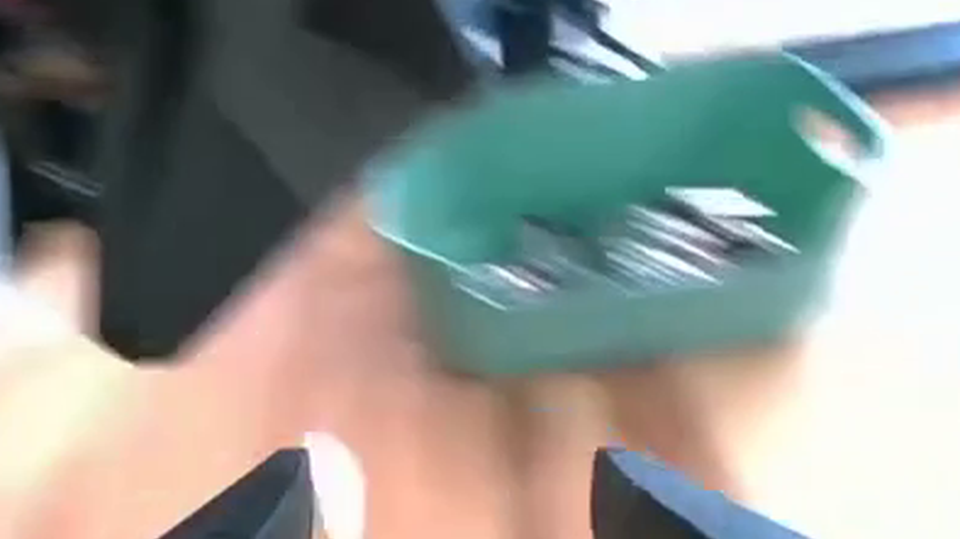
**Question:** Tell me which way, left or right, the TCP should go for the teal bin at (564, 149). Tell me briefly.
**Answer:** The teal bin at (564, 149) lies to the gripper's right.

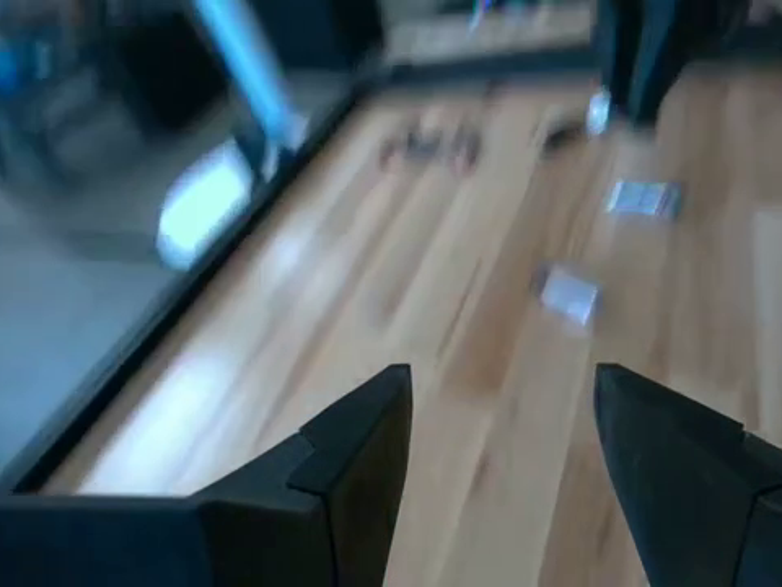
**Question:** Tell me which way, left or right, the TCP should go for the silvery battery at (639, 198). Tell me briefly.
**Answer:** The silvery battery at (639, 198) lies to the gripper's right.

